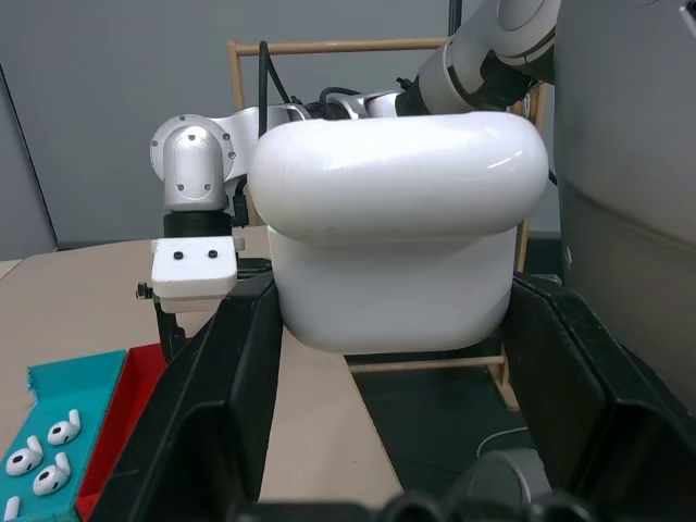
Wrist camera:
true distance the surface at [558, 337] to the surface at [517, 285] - 2.1 centimeters
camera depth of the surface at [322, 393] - 31.9 centimeters
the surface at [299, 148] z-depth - 7.0 centimeters
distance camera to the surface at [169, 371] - 6.4 centimeters
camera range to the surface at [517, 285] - 8.9 centimeters
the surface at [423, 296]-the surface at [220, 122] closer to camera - The surface at [423, 296]
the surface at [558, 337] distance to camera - 7.0 centimeters
